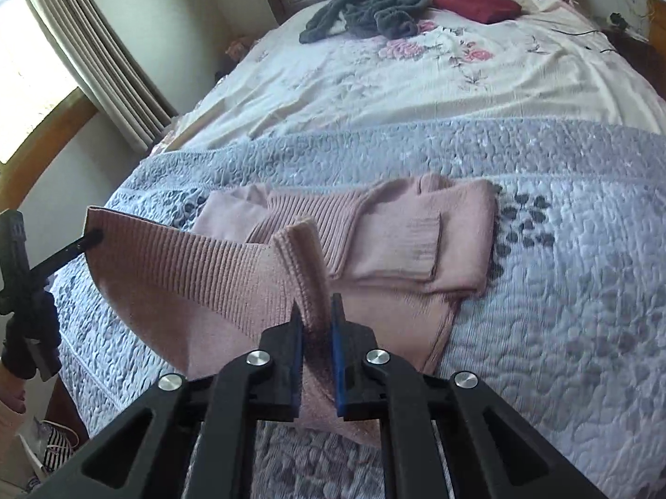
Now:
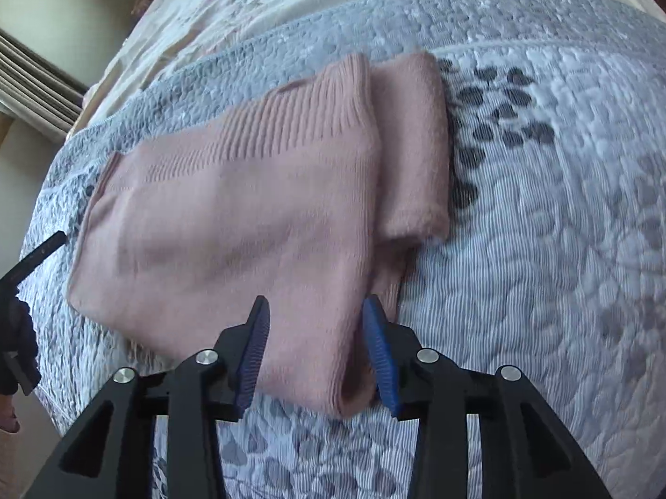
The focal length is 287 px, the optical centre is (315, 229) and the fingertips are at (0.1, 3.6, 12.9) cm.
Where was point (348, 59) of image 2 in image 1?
[437, 175]
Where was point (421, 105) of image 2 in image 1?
[480, 215]
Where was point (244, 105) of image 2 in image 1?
[355, 187]
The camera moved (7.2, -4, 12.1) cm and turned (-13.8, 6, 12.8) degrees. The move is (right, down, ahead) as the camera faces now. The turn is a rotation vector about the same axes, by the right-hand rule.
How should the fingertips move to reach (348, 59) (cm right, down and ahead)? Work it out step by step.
Match in image 1: (437, 175)
Lens distortion: too large to triangulate
Depth by eye: about 21.8 cm
Right of the camera: about 2.9 cm
Down from the camera: about -14.9 cm
Offset = (right, down, depth) - fingertips = (2.9, -14.9, 21.8) - (0.1, 3.6, 12.9) = (2.8, -18.5, 8.9) cm
Between the fingers? no
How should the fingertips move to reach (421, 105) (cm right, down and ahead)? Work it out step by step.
Match in image 1: (480, 215)
Lens distortion: too large to triangulate
Depth by eye: about 17.1 cm
Right of the camera: about 7.1 cm
Down from the camera: about -8.3 cm
Offset = (right, down, depth) - fingertips = (7.1, -8.3, 17.1) - (0.1, 3.6, 12.9) = (7.0, -11.9, 4.2) cm
Between the fingers? no
